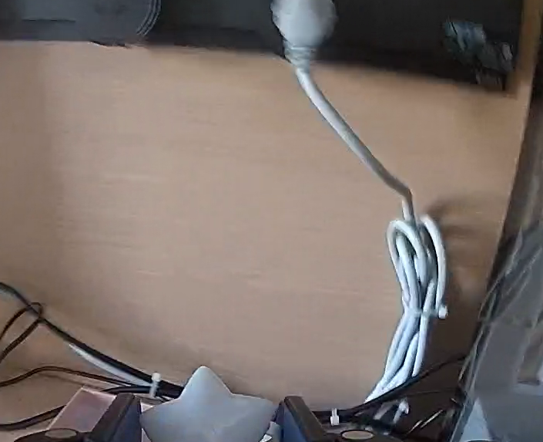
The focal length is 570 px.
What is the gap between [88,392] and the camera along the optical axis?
37.5cm

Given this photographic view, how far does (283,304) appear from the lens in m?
0.433

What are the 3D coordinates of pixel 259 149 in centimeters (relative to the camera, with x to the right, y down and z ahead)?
(-0.8, -5.0, 40.0)

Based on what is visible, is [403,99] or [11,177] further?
[11,177]

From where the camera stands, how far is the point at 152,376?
0.437 meters

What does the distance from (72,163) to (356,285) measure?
0.762 ft

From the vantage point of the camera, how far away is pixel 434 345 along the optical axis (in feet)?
1.345

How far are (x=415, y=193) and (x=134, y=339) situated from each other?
0.825ft

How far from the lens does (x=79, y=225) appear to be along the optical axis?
1.422 feet

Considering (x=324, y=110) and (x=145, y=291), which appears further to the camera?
(x=145, y=291)

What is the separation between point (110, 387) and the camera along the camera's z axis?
465 millimetres

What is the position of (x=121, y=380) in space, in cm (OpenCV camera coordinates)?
(-12.6, 13.4, 46.0)

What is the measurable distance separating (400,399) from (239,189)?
19.7 centimetres

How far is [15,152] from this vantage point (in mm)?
421

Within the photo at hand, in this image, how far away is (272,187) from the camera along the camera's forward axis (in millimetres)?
407

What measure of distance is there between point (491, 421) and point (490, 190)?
160mm

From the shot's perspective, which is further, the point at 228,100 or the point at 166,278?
the point at 166,278
